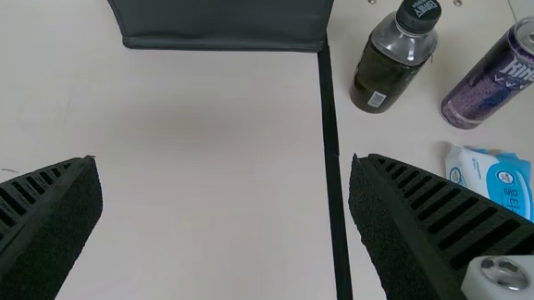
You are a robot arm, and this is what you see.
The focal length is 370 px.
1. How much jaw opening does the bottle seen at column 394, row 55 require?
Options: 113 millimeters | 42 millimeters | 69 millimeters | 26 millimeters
69 millimeters
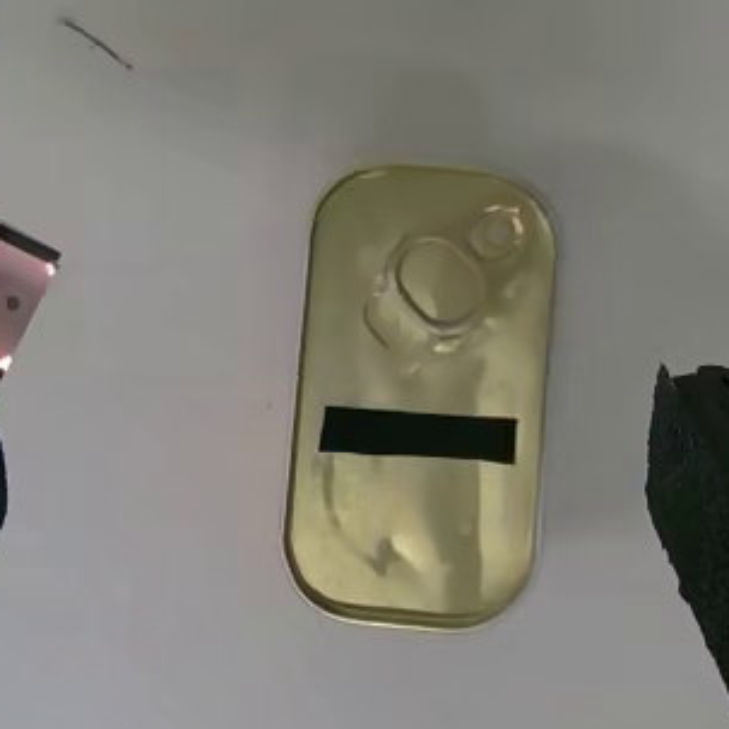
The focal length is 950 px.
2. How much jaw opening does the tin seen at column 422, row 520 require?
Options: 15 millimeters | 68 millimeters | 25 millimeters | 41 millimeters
68 millimeters
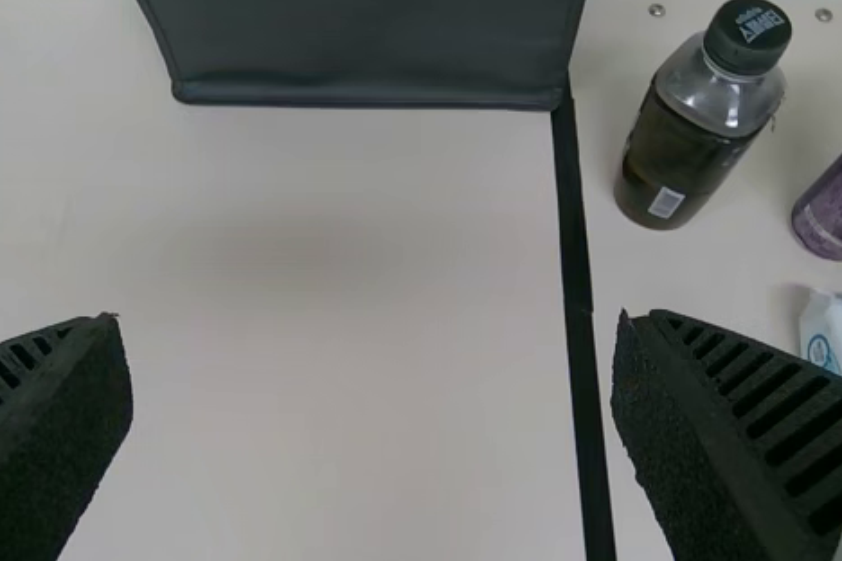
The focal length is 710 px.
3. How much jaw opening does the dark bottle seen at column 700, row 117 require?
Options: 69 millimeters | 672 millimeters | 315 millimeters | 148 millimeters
69 millimeters
